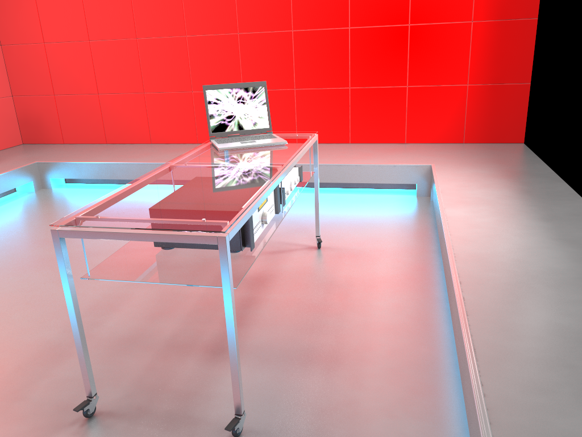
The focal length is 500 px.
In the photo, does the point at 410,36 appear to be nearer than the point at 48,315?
No

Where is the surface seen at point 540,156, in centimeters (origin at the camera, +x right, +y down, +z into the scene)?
(188, -47, 380)

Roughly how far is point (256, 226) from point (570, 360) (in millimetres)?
1081

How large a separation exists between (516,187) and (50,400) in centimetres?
276

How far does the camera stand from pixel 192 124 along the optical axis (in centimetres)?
491

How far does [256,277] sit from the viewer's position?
2667 mm

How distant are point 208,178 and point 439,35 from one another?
3.06 m

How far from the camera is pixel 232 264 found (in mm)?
1677

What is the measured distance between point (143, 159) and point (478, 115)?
2.92 m

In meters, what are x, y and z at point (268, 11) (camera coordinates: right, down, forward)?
(-0.20, -1.81, 4.41)

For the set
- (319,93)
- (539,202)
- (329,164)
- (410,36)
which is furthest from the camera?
(319,93)

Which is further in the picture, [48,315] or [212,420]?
[48,315]

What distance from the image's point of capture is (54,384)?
1.89 meters

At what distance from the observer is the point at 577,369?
1.45 m

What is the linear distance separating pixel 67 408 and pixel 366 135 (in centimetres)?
349

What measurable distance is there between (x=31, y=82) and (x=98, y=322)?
3.82 m

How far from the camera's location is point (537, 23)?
13.1 ft

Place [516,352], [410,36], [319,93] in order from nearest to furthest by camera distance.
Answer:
1. [516,352]
2. [410,36]
3. [319,93]

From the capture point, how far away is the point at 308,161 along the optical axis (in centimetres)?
405

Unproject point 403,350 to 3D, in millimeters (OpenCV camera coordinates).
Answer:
(444, 520, 1993)

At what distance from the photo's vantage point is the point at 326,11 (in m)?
4.31

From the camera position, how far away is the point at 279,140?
249cm
